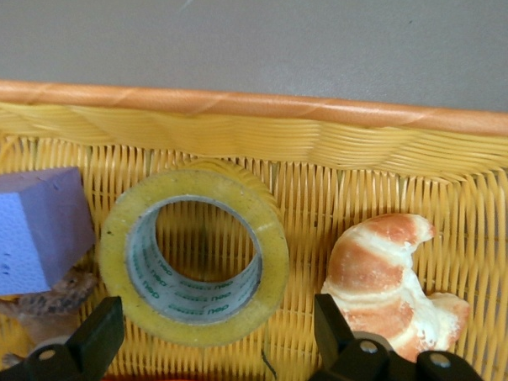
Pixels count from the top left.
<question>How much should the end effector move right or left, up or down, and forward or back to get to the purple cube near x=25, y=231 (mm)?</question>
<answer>106 millimeters left, 31 millimeters up and 16 millimeters forward in the gripper frame.</answer>
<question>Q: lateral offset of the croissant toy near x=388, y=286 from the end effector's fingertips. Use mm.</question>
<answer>Estimate: 96 millimeters right.</answer>
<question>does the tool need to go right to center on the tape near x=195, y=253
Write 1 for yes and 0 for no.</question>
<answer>0</answer>
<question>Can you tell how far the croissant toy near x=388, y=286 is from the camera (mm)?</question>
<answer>It's about 187 millimeters away.</answer>
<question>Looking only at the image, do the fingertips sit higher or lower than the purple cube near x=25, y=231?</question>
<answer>The fingertips are lower in the image.</answer>
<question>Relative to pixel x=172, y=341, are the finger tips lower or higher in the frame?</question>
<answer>The finger tips are higher in the frame.</answer>
